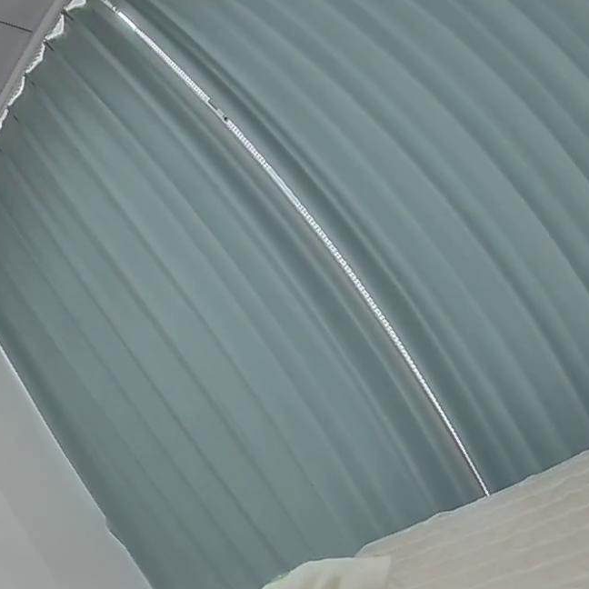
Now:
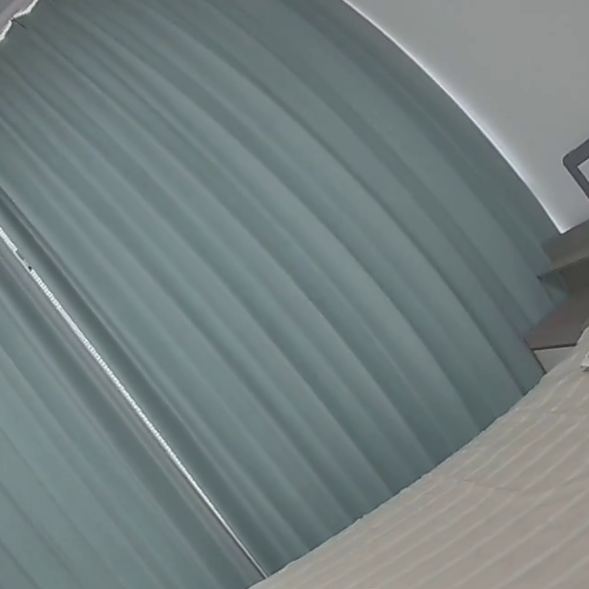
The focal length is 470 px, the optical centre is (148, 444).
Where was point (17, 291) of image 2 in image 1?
[212, 146]
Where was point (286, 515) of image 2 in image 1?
[521, 423]
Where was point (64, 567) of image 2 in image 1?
[253, 459]
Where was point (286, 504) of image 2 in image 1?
[522, 409]
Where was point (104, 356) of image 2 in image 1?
[317, 217]
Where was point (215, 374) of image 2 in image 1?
[452, 243]
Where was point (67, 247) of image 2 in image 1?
[270, 93]
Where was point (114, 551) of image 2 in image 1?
[313, 445]
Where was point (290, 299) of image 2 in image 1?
[544, 156]
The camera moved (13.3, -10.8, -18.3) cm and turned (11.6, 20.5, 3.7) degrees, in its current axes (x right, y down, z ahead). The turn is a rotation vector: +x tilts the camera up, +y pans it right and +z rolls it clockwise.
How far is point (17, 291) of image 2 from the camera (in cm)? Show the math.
Match in image 1: (212, 146)
Lens distortion: too large to triangulate
Depth ≈ 185.0 cm
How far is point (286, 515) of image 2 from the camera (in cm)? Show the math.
Match in image 1: (521, 423)
Lens distortion: too large to triangulate
Depth ≈ 167.9 cm
